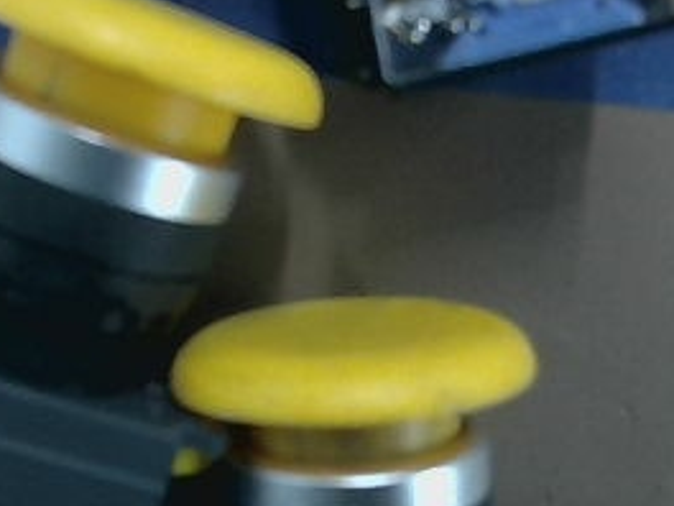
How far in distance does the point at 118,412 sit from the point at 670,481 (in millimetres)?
82

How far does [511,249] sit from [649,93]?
27 mm

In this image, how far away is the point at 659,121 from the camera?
16.2 cm

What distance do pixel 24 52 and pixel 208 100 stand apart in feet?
0.07

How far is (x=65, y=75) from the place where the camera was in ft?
0.41

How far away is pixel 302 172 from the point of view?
0.511ft

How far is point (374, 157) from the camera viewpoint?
0.16m

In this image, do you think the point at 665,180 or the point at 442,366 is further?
the point at 665,180

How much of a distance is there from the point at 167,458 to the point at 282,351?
0.70 inches

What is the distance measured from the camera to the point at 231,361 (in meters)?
0.13

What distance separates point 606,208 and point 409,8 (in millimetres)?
47

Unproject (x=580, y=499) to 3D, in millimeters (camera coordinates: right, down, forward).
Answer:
(34, 35, 168)

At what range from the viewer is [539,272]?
16.2 centimetres

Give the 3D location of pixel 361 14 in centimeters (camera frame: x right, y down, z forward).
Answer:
(0.3, -2.7, 13.6)

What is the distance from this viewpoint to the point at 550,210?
0.530 ft

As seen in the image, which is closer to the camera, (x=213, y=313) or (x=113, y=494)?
(x=113, y=494)

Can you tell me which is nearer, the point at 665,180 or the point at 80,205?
the point at 80,205

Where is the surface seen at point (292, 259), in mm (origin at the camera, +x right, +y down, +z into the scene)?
(-6, 1, 158)

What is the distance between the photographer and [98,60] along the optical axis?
122 millimetres

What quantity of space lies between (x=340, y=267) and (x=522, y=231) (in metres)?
0.03

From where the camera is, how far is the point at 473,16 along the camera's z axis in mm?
132
